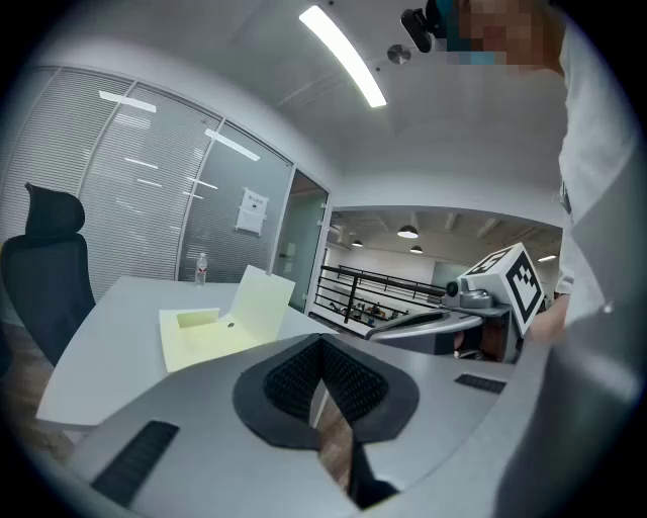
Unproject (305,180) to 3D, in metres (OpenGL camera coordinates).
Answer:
(-0.255, 1.246, -2.214)

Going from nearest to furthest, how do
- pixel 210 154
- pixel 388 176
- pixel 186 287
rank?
pixel 186 287 < pixel 210 154 < pixel 388 176

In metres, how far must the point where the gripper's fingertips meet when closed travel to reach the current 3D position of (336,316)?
2.72

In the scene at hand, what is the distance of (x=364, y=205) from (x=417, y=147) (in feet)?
4.44

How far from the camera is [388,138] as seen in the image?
221.9 cm

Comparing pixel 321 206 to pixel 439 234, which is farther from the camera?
pixel 439 234

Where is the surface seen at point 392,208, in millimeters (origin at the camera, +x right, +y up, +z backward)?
(1081, 789, -2149)

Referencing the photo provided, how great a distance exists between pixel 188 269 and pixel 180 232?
35.9 centimetres

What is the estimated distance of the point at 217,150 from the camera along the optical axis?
1.17m

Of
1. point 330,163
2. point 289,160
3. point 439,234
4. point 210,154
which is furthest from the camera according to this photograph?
point 439,234

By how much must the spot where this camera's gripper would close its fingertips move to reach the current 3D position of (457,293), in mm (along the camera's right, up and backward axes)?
(146, 15, -29)

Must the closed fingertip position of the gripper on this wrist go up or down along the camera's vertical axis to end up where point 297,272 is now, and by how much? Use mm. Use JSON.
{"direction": "down", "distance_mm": 145}

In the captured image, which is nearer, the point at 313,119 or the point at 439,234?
the point at 313,119

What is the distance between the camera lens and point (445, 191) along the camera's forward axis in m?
1.61

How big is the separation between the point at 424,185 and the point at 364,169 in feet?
3.60

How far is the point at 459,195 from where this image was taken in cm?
148.9

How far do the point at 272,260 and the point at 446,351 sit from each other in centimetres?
197.9

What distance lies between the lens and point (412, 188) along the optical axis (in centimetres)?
190.9

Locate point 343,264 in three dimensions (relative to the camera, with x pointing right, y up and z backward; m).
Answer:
(0.829, -0.167, -5.950)

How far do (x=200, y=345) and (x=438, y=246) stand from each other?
239.99 inches

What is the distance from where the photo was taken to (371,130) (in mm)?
2180

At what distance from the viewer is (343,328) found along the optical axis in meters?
2.25

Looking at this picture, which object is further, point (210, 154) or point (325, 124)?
point (325, 124)

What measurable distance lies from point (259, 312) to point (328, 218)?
7.734 ft

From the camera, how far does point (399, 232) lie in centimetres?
335.5

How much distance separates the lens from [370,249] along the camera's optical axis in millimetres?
5541

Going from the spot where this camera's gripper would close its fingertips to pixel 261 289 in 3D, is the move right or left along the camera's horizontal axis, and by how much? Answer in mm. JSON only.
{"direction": "left", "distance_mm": 234}
